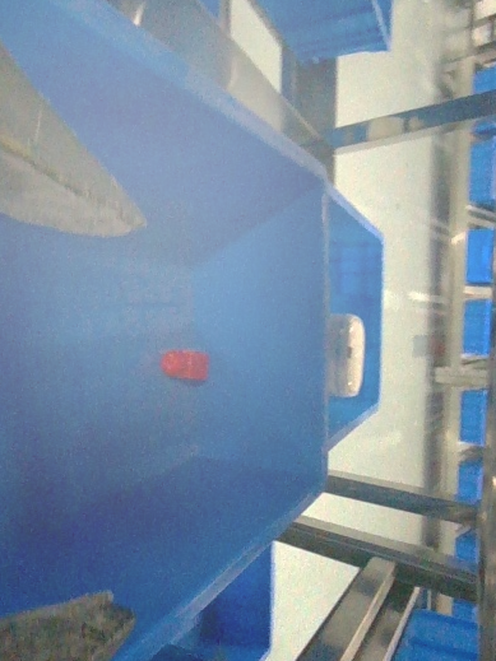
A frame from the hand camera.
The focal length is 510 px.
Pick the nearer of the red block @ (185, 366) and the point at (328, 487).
the red block @ (185, 366)
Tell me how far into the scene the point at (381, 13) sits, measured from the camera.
97.5 cm
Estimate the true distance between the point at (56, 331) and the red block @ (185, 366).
16.7 cm
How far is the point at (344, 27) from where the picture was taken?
90.9 cm
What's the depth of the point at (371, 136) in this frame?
96.0 cm
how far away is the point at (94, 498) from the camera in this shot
48.3 cm
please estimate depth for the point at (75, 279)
46.8 cm
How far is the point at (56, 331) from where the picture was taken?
44.8 cm
